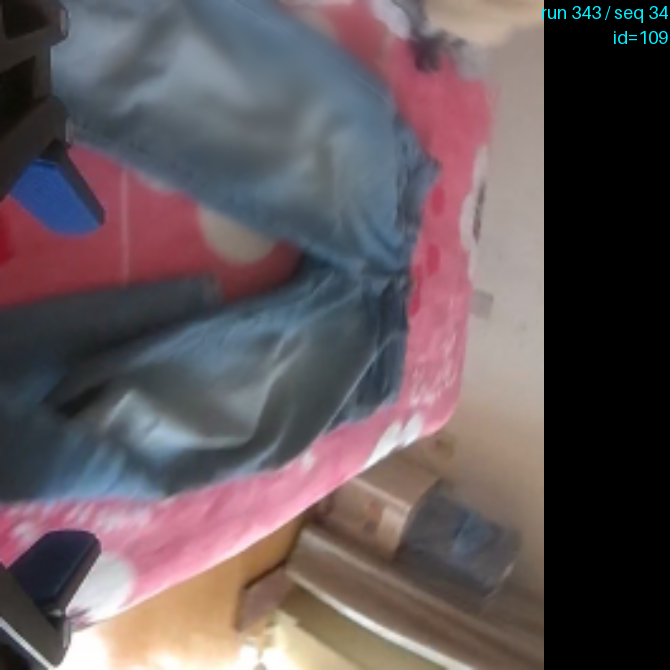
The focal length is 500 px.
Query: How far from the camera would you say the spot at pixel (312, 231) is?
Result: About 39.2 cm
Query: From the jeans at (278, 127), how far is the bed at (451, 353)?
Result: About 60.5 cm
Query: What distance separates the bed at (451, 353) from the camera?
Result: About 83.3 cm
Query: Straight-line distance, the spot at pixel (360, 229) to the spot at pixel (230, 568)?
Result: About 131.8 cm
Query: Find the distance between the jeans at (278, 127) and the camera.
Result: About 34.5 cm
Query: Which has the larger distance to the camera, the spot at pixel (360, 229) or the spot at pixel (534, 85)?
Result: The spot at pixel (534, 85)
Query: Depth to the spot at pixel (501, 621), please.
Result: About 133.8 cm
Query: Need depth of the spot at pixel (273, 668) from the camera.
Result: About 162.5 cm
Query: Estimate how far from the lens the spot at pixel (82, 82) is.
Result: About 23.0 cm
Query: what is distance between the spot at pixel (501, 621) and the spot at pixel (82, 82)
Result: About 177.7 cm
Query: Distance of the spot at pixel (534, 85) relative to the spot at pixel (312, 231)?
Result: About 137.3 cm
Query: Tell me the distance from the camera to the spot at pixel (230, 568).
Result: About 144.6 cm
